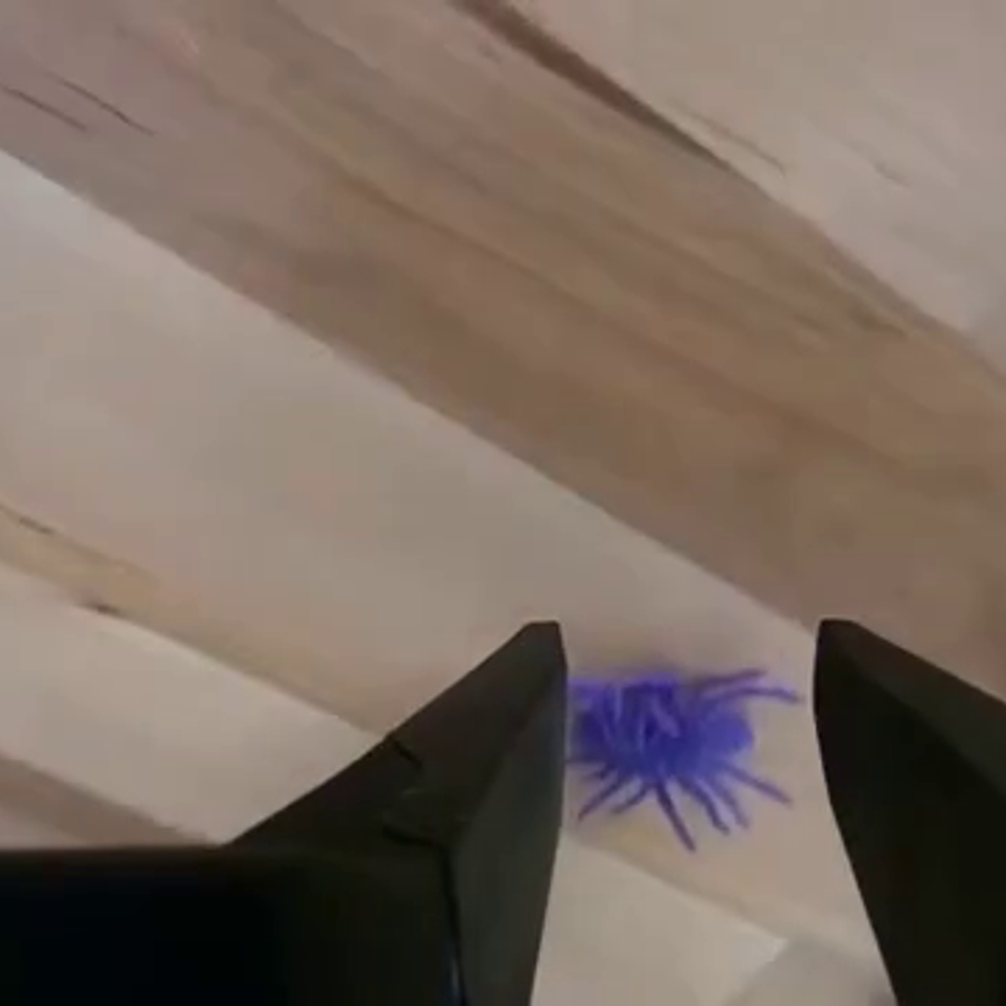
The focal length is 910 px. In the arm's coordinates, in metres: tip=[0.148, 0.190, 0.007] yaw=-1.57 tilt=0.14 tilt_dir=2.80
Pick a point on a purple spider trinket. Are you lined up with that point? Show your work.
Purple spider trinket: at (669, 741)
Spot straight below the gripper: (701, 590)
Error right in the image: about -0.003 m
Error up in the image: about -0.025 m
Image right, in the arm's axes = (cos(yaw), sin(yaw)) = (cos(-1.57), sin(-1.57)) = (0.001, -1.000)
Image up, in the arm's axes = (-sin(yaw), cos(yaw)) = (1.000, 0.001)
Move = error right * image right + error up * image up = -0.003 * (0.001, -1.000) + (-0.025) * (1.000, 0.001) = (-0.025, 0.003) m
New position = tip + move = (0.148, 0.190) + (-0.025, 0.003) = (0.123, 0.193) m
Distance to move = sqrt((-0.025)^2 + 0.003^2) = 0.025 m
Lined up (within 0.02 m)? 0.025 >= 0.02, so no
